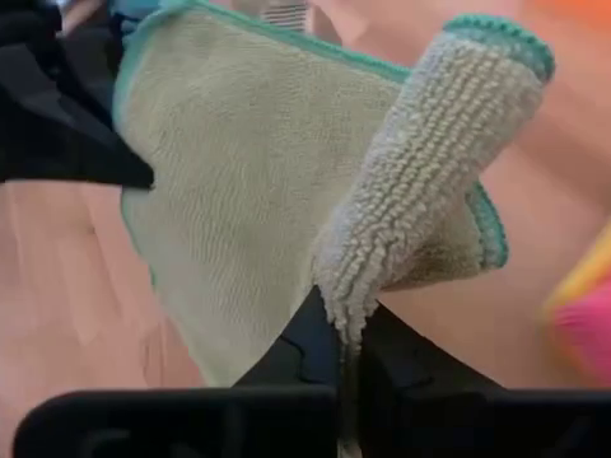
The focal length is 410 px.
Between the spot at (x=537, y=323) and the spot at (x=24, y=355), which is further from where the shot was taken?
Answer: spot at (x=24, y=355)
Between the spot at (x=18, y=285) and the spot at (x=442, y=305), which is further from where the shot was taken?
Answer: spot at (x=18, y=285)
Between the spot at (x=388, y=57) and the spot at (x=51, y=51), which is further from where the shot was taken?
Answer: spot at (x=388, y=57)
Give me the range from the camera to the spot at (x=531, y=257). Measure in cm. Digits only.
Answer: 22.8
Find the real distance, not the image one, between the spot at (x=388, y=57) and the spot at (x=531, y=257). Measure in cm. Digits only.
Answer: 20.1
